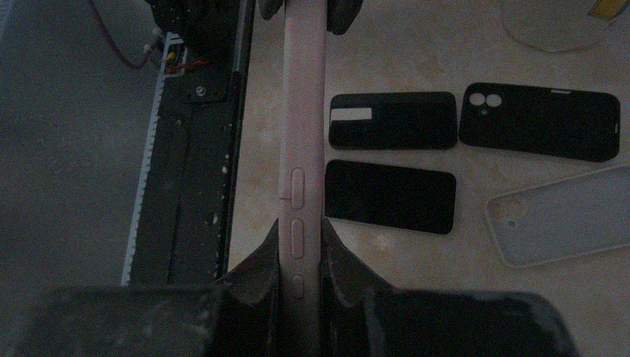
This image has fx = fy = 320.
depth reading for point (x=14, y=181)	477 millimetres
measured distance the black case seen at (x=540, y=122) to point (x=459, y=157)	93 millimetres
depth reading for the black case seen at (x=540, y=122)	348 millimetres
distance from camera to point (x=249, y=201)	400 millimetres
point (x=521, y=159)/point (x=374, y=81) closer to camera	point (x=521, y=159)
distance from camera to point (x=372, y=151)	384 millimetres
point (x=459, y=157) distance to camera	360 millimetres
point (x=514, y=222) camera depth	330 millimetres
